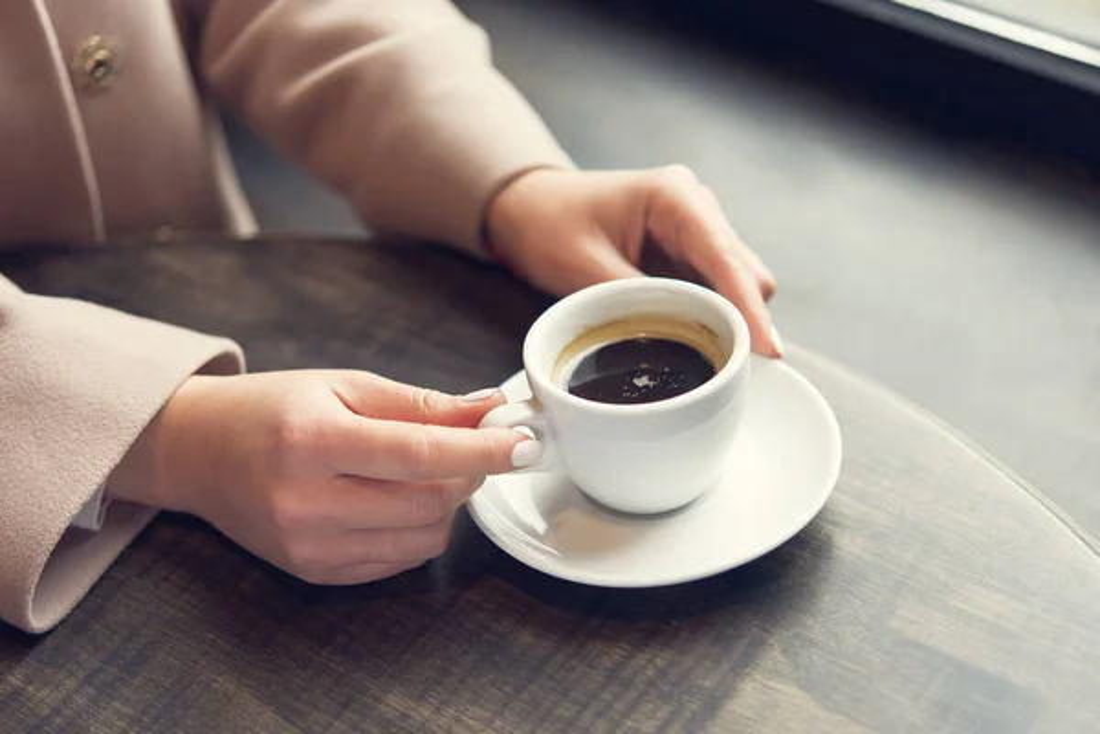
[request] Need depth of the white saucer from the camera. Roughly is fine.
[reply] about 746 millimetres
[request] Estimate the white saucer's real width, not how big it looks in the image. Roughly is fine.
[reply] about 132 millimetres
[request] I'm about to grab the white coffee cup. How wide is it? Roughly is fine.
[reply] about 87 millimetres
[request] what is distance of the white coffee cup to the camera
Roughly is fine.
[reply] about 719 millimetres
